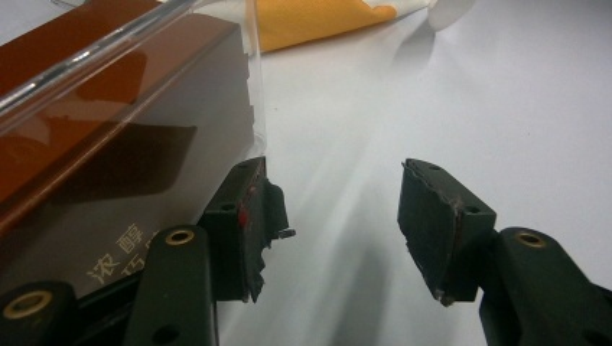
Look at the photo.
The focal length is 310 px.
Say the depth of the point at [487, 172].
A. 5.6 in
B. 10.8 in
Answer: A
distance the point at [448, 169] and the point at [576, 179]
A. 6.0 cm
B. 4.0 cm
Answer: A
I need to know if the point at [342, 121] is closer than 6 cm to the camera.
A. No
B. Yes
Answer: A
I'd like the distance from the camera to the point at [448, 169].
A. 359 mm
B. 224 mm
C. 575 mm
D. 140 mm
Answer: D
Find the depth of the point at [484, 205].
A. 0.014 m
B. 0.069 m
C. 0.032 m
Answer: B
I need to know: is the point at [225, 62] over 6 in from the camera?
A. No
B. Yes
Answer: A
